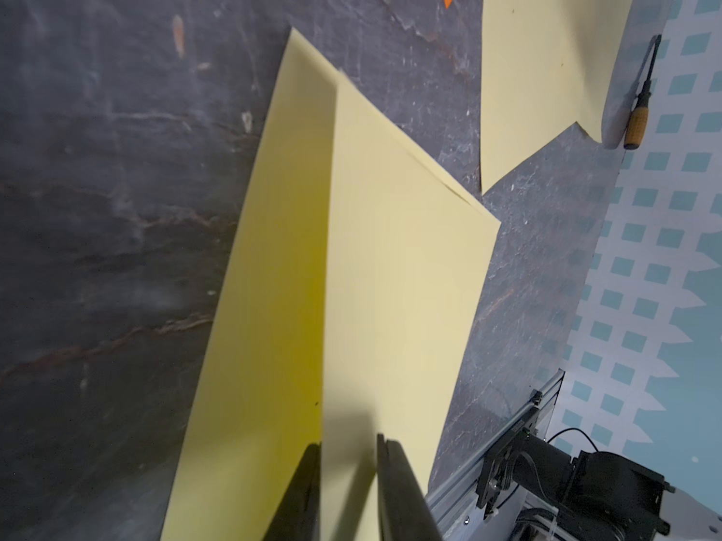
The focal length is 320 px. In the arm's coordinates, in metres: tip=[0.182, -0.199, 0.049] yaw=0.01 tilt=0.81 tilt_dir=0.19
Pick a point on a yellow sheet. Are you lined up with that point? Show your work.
Yellow sheet: pixel (551, 43)
Where the gripper would land if lowered vertically: (349, 463)
Gap right in the image ≈ 0.224 m
Gap up in the image ≈ 0.148 m
Image right, in the arm's axes = (cos(yaw), sin(yaw)) = (cos(0.01), sin(0.01)) = (1.000, 0.010)
Image up, in the arm's axes = (-sin(yaw), cos(yaw)) = (-0.010, 1.000)
Move = gap right × image right + gap up × image up = 0.224 × (1.000, 0.010) + 0.148 × (-0.010, 1.000) = (0.223, 0.150) m
New position = tip + move = (0.182, -0.199) + (0.223, 0.150) = (0.405, -0.049) m
Length of the move = √(0.223² + 0.150²) = 0.269 m
Lined up (within 0.02 m)? 0.269 ≥ 0.02, so no
